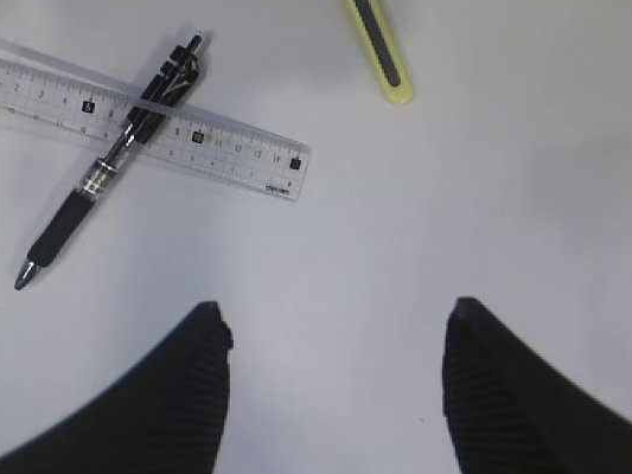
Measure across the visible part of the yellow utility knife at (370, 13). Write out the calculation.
Real size ≈ 1.6 cm
Edge pixels: (353, 21), (382, 9)
Size in the image = sqrt((382 - 353)^2 + (21 - 9)^2) = 31 px
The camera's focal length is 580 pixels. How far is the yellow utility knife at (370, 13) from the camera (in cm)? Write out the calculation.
Distance = focal length * real size / size in the image = 580 * 1.6 / 31 = 29.9 cm
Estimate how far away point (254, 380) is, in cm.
30.5
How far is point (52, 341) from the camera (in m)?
0.29
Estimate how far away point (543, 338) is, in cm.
32.6
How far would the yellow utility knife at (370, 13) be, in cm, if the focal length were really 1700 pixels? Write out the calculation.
Distance = focal length * real size / size in the image = 1700 * 1.6 / 31 = 87.7 cm
